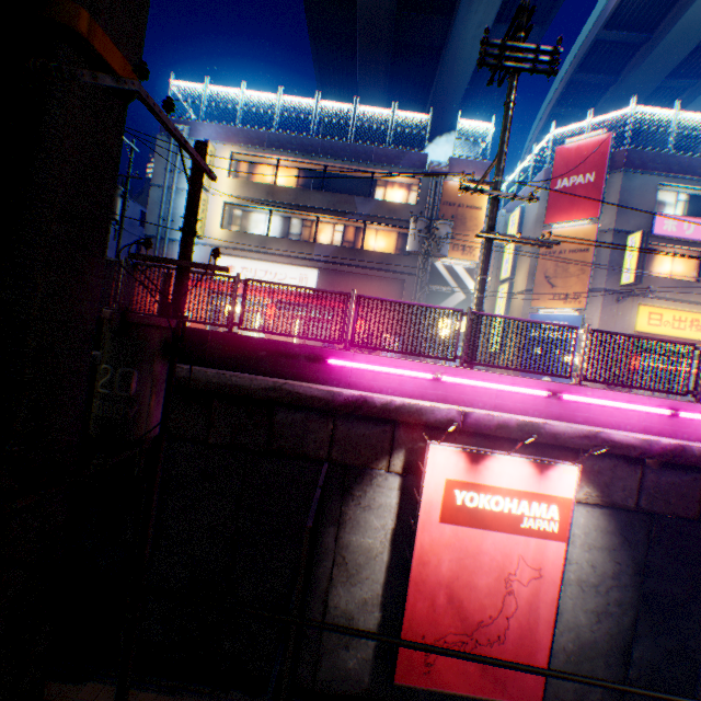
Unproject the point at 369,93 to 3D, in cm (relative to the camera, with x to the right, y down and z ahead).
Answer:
(176, -2354, 3212)

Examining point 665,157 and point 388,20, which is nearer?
point 665,157

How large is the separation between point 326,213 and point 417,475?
17.3 m

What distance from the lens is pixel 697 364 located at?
759 cm

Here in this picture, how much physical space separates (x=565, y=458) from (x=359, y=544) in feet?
14.3

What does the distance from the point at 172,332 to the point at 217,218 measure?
1850 centimetres

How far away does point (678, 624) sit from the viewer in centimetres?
682

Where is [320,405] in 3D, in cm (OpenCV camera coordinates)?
(-58, 106, 672)

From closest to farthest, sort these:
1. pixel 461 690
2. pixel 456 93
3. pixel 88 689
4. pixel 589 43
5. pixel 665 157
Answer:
1. pixel 461 690
2. pixel 88 689
3. pixel 665 157
4. pixel 589 43
5. pixel 456 93

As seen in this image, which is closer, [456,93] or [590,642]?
[590,642]

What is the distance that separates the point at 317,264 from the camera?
2045 centimetres

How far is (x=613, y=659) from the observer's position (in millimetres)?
6844

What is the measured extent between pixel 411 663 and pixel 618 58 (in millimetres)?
37882

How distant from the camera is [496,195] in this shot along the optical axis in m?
8.02

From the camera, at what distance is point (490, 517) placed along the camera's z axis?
620 cm

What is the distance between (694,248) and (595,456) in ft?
58.1

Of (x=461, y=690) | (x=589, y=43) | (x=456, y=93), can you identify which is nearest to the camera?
(x=461, y=690)

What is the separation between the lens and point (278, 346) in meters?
7.26

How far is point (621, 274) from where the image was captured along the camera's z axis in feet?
57.0

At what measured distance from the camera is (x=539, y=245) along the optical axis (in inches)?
327

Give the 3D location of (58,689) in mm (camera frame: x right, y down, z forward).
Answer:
(-5469, 6351, 6566)

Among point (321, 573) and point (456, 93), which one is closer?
point (321, 573)

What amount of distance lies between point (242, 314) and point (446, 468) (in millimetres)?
5237
